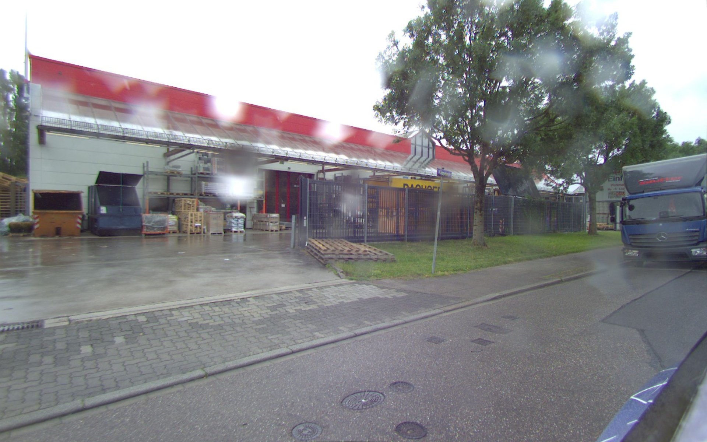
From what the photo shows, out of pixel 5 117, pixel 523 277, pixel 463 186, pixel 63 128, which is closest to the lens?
pixel 523 277

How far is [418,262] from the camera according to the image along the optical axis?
10387 millimetres

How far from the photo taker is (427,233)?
58.5ft

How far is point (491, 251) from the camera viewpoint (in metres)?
13.9

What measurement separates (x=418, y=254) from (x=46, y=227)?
1628 centimetres

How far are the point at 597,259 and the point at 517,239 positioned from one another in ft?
19.2

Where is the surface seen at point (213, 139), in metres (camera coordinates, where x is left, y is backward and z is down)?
(9.33, -25.21, -5.12)

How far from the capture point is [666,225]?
1156 cm

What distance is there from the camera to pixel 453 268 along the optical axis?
1011cm

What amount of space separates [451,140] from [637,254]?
7414 mm

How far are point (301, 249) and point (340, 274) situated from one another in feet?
16.3

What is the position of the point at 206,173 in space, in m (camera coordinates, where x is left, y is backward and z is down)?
(9.15, -23.49, -2.67)

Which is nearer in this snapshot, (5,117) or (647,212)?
(647,212)

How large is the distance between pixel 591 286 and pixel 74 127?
67.7 ft

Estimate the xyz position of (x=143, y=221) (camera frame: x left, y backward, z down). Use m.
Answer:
(10.30, -18.33, 0.25)

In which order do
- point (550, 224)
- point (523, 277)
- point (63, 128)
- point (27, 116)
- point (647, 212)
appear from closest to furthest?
1. point (523, 277)
2. point (647, 212)
3. point (63, 128)
4. point (27, 116)
5. point (550, 224)

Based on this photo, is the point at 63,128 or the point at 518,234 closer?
the point at 63,128

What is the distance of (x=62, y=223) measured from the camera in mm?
16509

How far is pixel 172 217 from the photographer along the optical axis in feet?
68.5

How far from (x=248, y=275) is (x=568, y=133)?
1341cm

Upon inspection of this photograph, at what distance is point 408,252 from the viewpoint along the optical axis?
1285 cm

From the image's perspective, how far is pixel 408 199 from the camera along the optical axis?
17542 millimetres

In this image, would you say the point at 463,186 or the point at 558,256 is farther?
the point at 463,186
